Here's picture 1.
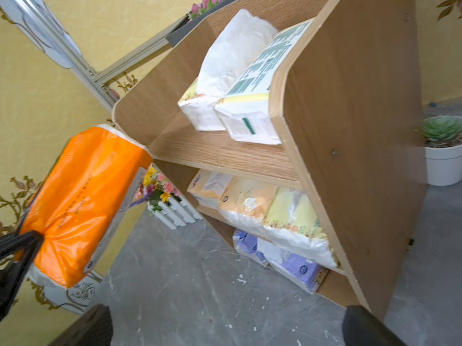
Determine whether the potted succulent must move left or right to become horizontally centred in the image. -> left
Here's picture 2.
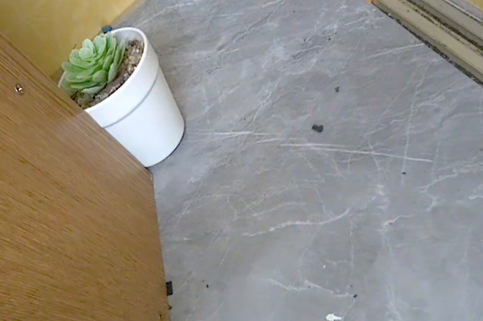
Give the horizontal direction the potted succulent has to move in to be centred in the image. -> right
